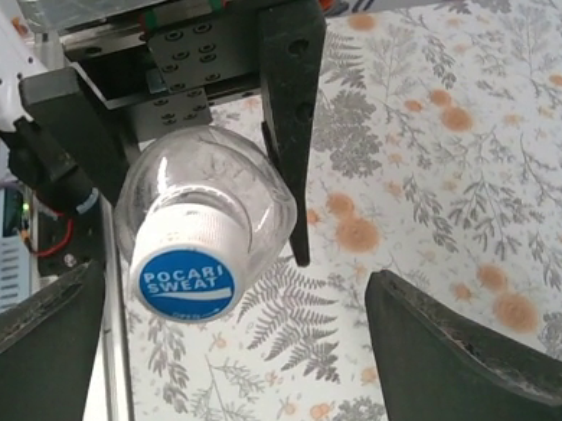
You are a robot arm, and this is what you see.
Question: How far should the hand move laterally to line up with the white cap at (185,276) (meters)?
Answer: left 0.012 meters

